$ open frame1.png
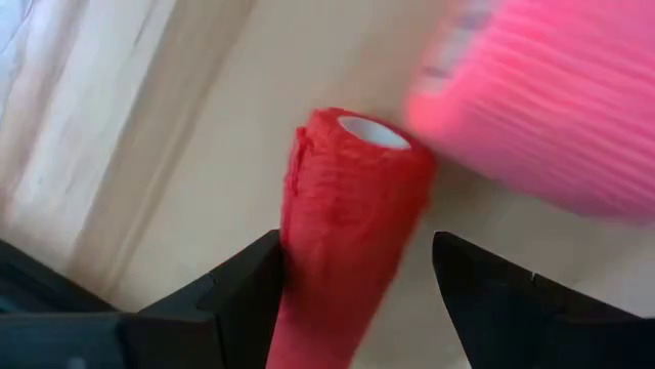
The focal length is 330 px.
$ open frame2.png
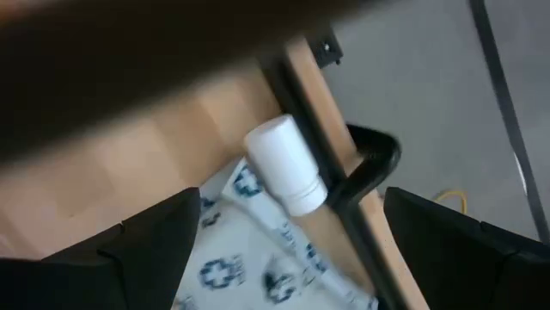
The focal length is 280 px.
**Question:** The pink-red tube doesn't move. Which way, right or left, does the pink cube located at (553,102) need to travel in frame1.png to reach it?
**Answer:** Left.

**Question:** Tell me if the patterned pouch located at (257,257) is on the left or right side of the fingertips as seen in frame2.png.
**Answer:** Left.

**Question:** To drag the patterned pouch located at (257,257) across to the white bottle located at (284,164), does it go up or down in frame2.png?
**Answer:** Up.

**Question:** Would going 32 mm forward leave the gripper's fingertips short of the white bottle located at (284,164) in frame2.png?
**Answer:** Yes.

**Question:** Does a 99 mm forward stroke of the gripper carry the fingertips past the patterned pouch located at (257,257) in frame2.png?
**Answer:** Yes.

